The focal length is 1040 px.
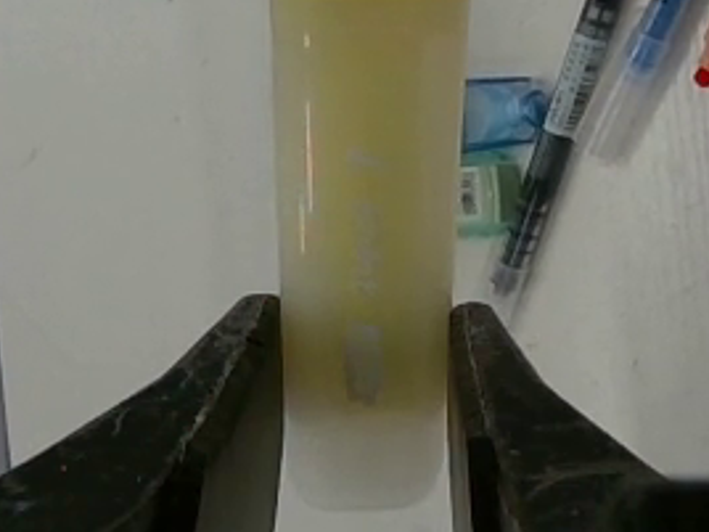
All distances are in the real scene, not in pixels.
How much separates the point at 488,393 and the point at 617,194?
0.675 feet

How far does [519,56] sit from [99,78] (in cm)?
26.6

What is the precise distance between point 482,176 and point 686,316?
75mm

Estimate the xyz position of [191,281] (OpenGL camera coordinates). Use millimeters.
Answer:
(-72, -7, -470)

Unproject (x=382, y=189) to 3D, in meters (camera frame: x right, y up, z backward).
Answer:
(0.004, 0.010, -0.133)

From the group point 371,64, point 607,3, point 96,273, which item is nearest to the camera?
point 371,64

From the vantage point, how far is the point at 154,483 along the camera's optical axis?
8.3cm

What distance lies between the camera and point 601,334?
307 millimetres

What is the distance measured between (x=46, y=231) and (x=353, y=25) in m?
0.480

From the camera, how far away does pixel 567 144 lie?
0.996ft

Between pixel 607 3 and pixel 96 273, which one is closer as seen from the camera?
pixel 607 3

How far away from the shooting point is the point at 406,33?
12.7 centimetres

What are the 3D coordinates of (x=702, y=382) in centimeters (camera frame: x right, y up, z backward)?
(9.6, -3.2, -28.4)

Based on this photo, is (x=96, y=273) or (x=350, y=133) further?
(x=96, y=273)

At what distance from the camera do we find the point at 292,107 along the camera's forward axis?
0.440 feet

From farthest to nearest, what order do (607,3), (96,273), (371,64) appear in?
(96,273), (607,3), (371,64)

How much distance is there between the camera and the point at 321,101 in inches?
5.16

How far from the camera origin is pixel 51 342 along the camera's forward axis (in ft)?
1.916

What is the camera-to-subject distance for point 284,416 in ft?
0.462

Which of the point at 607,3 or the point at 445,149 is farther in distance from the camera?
the point at 607,3

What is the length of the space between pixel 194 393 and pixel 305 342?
37 mm

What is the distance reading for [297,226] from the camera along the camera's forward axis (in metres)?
0.138
